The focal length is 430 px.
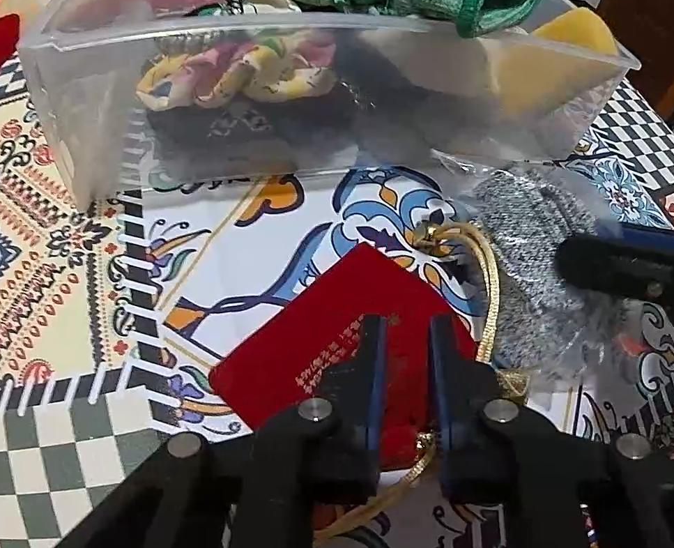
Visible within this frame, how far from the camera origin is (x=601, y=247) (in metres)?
0.116

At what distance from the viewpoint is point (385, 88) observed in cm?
14.4

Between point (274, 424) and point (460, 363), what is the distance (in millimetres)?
46

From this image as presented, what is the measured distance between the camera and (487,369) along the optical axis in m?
0.093

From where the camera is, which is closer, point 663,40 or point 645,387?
point 645,387

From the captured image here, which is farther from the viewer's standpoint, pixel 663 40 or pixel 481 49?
pixel 663 40

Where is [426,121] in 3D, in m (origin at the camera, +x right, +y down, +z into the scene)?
(0.036, -0.062, 0.164)

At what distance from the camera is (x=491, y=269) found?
13.6 centimetres

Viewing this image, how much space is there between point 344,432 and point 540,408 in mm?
91

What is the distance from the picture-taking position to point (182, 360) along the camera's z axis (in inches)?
5.20

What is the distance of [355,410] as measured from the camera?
83mm

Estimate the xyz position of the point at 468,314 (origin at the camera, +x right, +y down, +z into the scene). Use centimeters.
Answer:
(4.8, 1.5, 15.4)

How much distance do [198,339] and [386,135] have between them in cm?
10.7

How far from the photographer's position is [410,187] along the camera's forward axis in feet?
0.603

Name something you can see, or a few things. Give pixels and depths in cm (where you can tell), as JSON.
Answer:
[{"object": "clear plastic bin", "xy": [83, 97]}, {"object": "red pouch", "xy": [327, 335], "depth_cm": 13.5}]

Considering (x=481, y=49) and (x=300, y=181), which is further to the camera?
(x=300, y=181)

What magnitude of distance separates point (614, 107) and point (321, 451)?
1.084 feet

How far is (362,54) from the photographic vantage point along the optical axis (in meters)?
0.128
